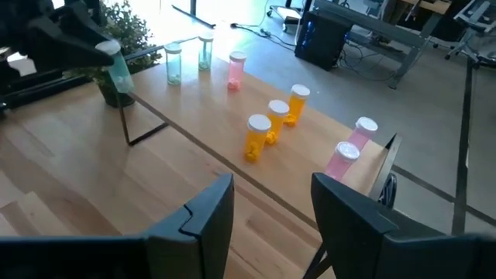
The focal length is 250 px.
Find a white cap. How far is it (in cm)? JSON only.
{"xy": [259, 122], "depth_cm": 28.9}
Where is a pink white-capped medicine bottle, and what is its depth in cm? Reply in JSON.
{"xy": [238, 56], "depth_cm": 39.5}
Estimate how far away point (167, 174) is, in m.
0.47
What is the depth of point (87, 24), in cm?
30.2
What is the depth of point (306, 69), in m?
2.65
